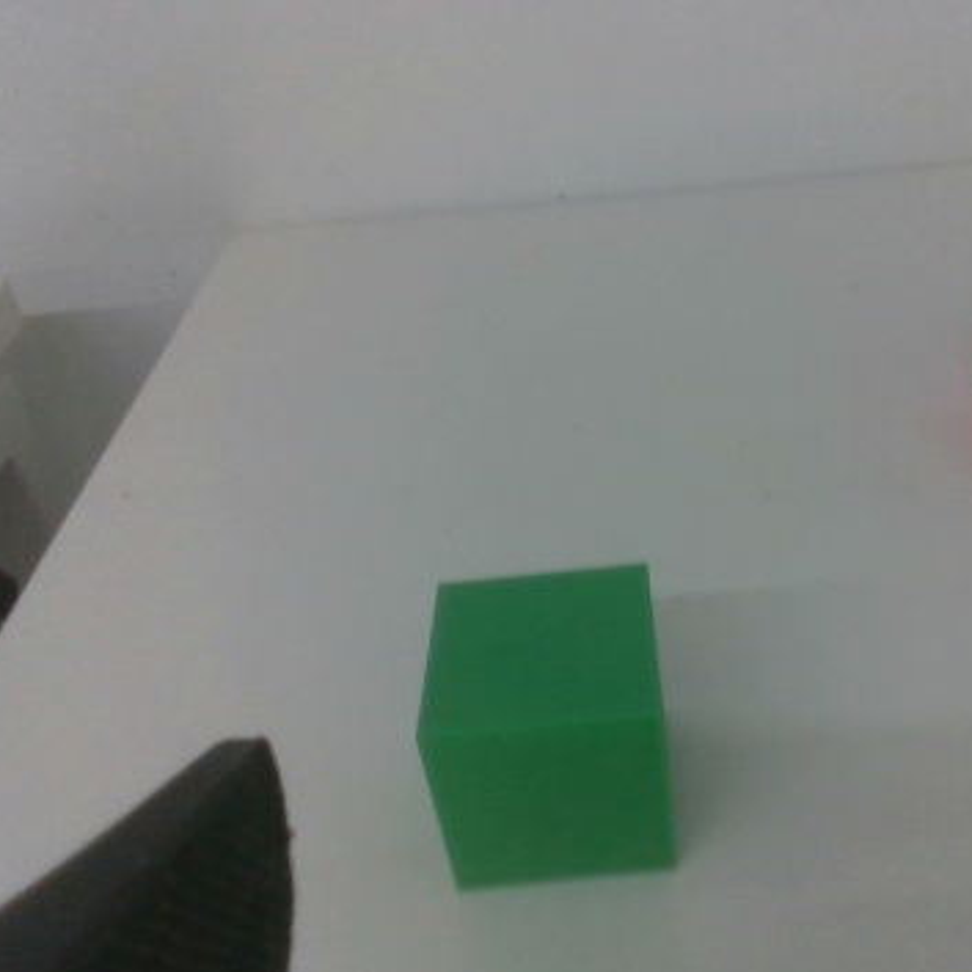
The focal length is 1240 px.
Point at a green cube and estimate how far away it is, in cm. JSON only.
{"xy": [543, 755], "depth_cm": 26.0}
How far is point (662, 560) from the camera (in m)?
0.380
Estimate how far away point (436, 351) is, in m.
0.509
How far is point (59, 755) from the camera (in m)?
0.336
